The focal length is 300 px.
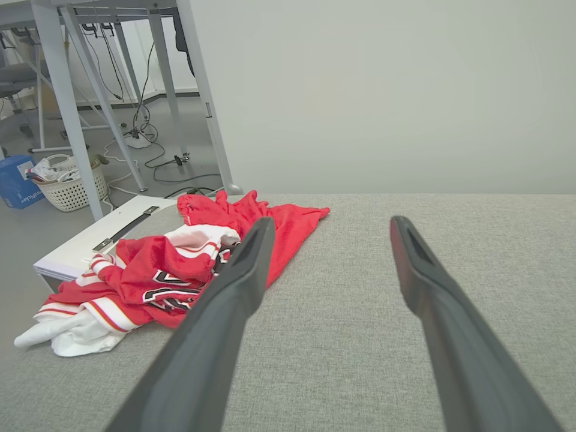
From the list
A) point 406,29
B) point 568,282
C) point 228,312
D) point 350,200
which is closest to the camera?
point 228,312

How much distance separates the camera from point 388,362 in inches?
9.02

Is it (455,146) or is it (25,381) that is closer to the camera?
(25,381)

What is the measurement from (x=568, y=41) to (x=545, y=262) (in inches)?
17.19

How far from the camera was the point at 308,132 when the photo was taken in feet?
2.140

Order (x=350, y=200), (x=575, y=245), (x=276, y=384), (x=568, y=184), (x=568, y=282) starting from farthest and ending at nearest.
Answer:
(x=568, y=184), (x=350, y=200), (x=575, y=245), (x=568, y=282), (x=276, y=384)

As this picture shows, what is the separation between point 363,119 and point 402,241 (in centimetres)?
57.2

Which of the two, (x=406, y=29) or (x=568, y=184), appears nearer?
(x=406, y=29)

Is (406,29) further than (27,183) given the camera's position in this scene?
No

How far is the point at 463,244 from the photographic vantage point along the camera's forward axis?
322mm

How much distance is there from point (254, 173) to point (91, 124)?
2257mm

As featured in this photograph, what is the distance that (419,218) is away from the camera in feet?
1.239

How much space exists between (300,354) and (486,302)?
178 millimetres

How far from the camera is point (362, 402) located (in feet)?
0.693

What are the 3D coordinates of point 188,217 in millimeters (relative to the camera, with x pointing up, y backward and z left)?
(-2, -444, 144)

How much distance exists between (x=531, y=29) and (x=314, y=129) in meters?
0.435

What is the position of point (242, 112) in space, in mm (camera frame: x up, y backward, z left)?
(234, -666, 101)

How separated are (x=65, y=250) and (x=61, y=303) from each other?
52.4cm

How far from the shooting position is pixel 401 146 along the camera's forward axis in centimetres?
61.5

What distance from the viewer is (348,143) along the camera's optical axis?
64.2 centimetres

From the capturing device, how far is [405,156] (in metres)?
0.625

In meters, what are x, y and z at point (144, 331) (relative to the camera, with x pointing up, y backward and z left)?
(-0.109, -0.292, 0.135)

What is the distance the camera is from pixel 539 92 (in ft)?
1.592
